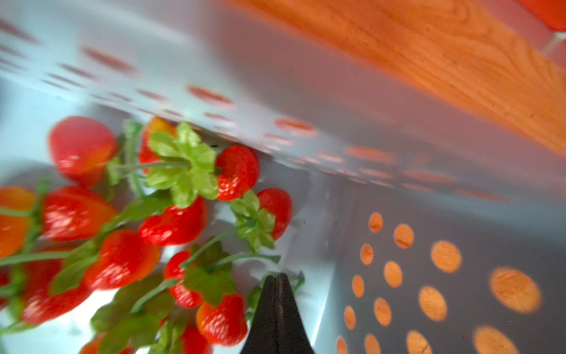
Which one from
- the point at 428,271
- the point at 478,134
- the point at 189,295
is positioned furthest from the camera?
the point at 189,295

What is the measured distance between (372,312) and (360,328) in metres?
0.010

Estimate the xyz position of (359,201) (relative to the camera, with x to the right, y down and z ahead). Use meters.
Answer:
(0.044, 0.014, 0.106)

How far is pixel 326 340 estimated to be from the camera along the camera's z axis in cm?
10.3

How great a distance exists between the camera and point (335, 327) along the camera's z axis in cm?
10.0

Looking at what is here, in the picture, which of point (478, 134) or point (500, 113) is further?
point (500, 113)

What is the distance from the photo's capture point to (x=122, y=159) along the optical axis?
0.276ft

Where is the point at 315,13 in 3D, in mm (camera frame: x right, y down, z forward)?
(20, -77, 102)

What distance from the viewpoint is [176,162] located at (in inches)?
2.90

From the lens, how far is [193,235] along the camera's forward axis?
87 millimetres

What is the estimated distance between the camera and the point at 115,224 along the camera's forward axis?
8.2cm

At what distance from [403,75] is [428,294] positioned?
0.103 m

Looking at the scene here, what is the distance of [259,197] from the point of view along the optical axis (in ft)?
0.310

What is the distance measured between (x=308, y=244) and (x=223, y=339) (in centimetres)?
5.7

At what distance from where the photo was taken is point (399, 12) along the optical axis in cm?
11.0

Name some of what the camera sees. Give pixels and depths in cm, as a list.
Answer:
- strawberries (174, 224): 8.1 cm

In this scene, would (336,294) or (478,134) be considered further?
(336,294)

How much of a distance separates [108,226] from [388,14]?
168 mm
